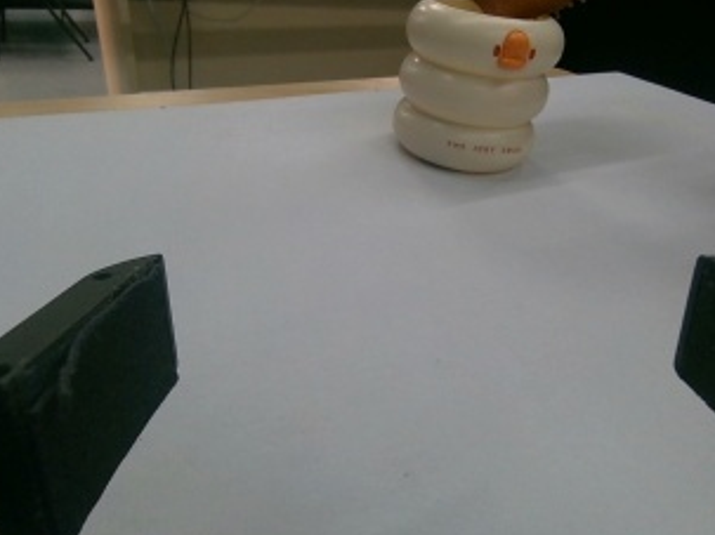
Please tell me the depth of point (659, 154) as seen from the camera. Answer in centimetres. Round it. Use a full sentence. The z-distance from the camera to point (659, 154) is 44 centimetres.
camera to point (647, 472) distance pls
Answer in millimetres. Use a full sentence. From the lens, point (647, 472) is about 171 millimetres away.
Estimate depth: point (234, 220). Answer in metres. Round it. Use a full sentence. In camera coordinates, point (234, 220) has a depth of 0.28 metres.
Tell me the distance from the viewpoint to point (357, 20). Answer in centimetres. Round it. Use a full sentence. Measured from the camera, point (357, 20) is 165 centimetres away.
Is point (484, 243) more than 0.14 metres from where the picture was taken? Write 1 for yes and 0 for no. 1
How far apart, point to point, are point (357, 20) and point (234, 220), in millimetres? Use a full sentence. Between point (357, 20) and point (234, 220), the distance is 1581 millimetres.
